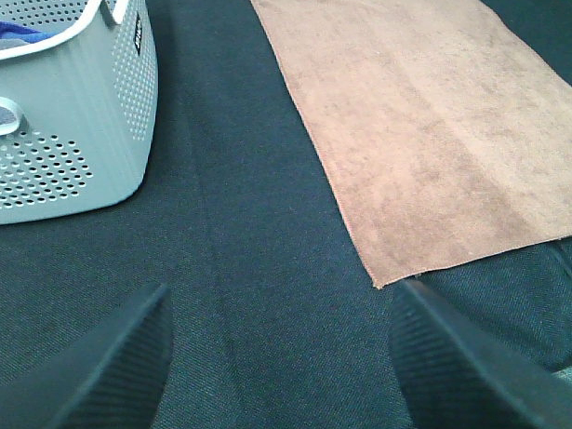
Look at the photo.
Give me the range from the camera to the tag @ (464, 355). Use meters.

tag not found

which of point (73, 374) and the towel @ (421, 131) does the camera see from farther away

the towel @ (421, 131)

